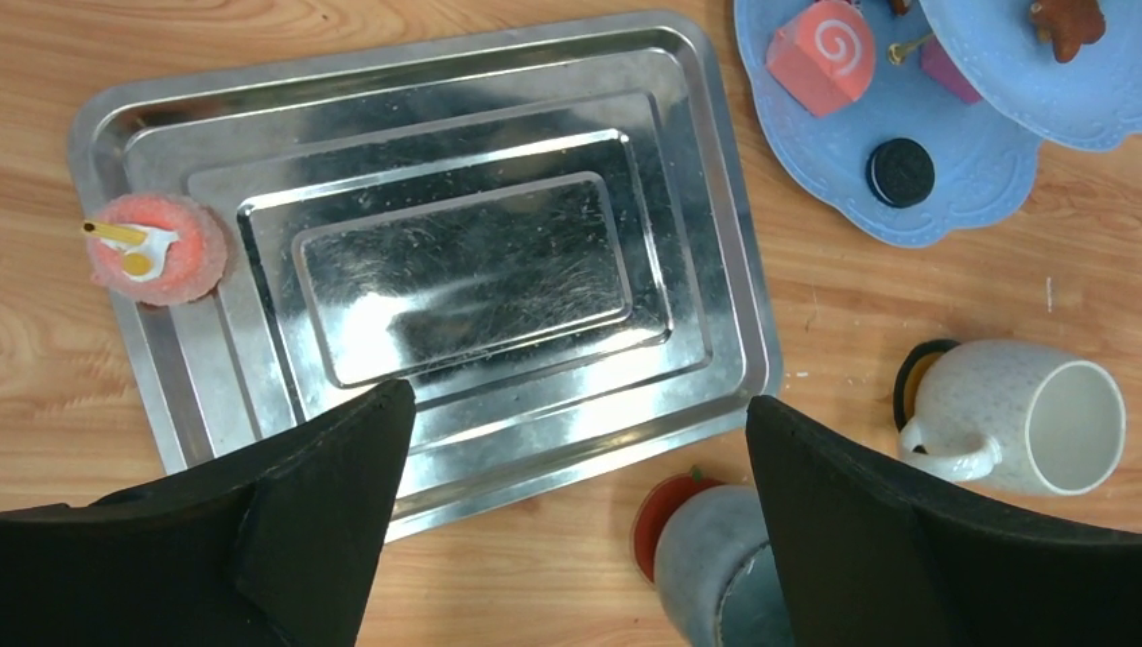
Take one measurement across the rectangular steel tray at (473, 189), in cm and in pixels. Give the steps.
True span: about 34.7 cm
Edges: (126, 340), (748, 209)
Apparent span = sqrt((748 - 126)^2 + (340 - 209)^2) = 636 px
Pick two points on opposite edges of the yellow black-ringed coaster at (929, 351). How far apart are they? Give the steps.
True span: about 6.2 cm
Edges: (893, 410), (940, 340)
Apparent span = sqrt((940 - 893)^2 + (410 - 340)^2) = 84 px
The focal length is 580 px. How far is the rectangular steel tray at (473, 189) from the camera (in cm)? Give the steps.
Distance = focal length * true span / apparent span = 580 * 34.7 / 636 = 31.6 cm
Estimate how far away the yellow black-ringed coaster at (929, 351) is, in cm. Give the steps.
Distance = focal length * true span / apparent span = 580 * 6.2 / 84 = 42.8 cm
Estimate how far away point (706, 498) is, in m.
0.329
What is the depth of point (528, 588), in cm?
34.6
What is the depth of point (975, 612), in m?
0.062
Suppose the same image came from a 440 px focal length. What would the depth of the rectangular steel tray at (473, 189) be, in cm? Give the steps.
Distance = focal length * true span / apparent span = 440 * 34.7 / 636 = 24.0 cm
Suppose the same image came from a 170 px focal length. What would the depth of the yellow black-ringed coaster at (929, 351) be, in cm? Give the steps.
Distance = focal length * true span / apparent span = 170 * 6.2 / 84 = 12.5 cm
